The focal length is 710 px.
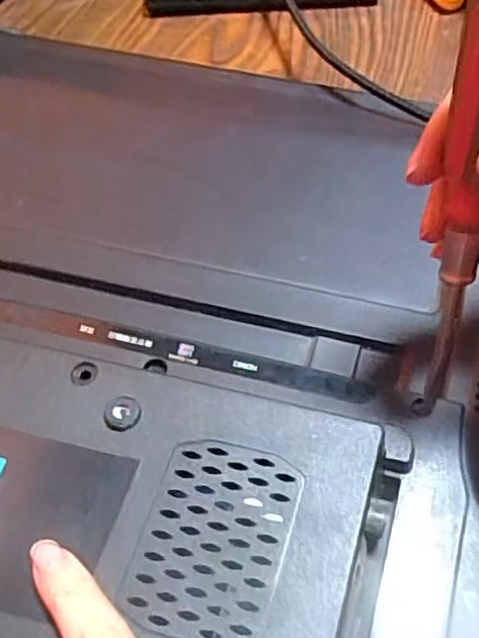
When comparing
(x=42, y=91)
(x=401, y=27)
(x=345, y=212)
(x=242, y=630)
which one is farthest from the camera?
(x=401, y=27)

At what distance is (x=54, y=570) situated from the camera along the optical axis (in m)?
0.21

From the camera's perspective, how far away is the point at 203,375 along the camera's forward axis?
0.28 meters

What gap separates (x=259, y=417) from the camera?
0.24 m

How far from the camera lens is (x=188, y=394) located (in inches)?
9.71

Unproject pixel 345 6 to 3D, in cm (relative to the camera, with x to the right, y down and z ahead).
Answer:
(7.3, -20.9, 49.7)

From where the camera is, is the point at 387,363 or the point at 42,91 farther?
the point at 42,91

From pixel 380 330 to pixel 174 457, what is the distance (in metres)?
0.11

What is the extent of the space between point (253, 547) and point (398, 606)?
56mm

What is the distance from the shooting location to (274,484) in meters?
0.23

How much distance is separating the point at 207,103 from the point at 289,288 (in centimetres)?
15.0

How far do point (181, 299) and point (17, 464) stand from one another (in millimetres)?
107

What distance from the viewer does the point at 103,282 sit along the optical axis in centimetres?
32.3

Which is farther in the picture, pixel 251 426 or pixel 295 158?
pixel 295 158

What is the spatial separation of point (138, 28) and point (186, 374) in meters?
0.30

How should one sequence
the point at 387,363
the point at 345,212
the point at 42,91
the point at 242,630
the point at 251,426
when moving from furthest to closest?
the point at 42,91
the point at 345,212
the point at 387,363
the point at 251,426
the point at 242,630

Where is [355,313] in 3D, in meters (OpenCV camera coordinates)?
(0.051, -0.002, 0.305)

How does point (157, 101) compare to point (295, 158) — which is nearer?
point (295, 158)

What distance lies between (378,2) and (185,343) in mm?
331

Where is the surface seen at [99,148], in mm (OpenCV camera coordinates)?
(-69, -85, 379)

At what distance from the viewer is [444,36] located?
480 mm

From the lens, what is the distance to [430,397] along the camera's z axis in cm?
27.2

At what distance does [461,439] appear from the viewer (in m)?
0.26
